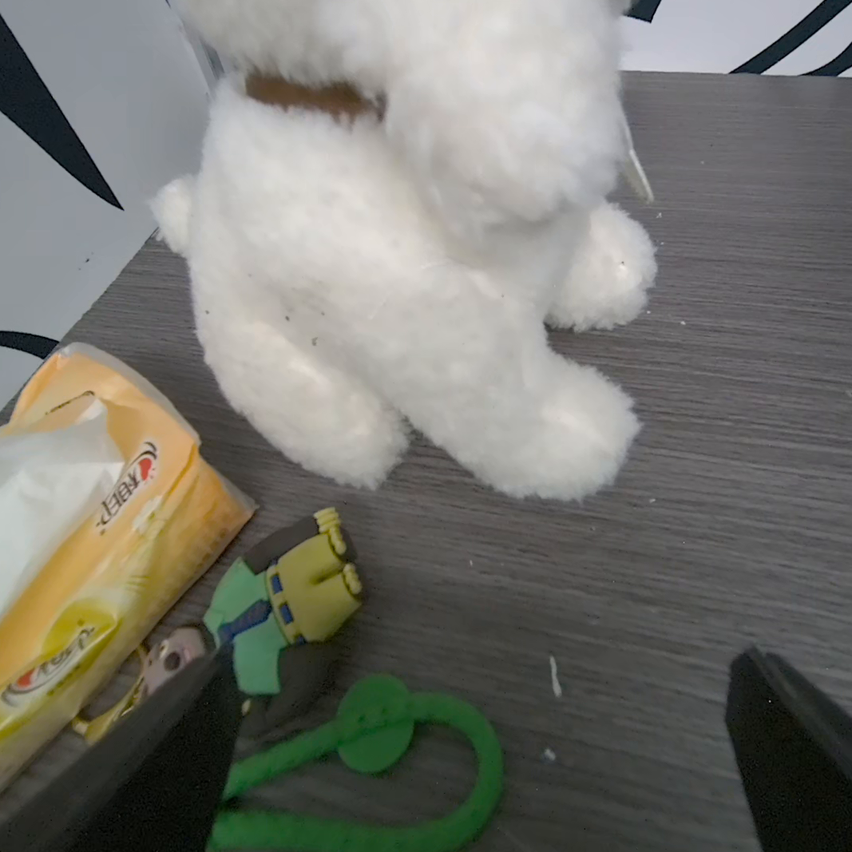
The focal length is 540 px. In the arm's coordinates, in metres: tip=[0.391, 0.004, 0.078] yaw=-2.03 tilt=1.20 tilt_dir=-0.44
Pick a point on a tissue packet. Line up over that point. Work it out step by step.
Tissue packet: at (65, 629)
Where the gripper would land: (483, 754)
Gap right in the image ≈ -0.112 m
Gap up in the image ≈ 0.025 m
Image right, in the arm's axes = (cos(yaw), sin(yaw)) = (cos(-2.03), sin(-2.03)) = (-0.443, -0.896)
Image up, in the arm's axes = (-sin(yaw), cos(yaw)) = (0.896, -0.443)
Move = gap right × image right + gap up × image up = -0.112 × (-0.443, -0.896) + 0.025 × (0.896, -0.443) = (0.072, 0.089) m
New position = tip + move = (0.391, 0.004) + (0.072, 0.089) = (0.463, 0.093) m
Distance to move = √(0.072² + 0.089²) = 0.114 m
Lined up to begin with (within 0.02 m)? 0.114 ≥ 0.02, so no
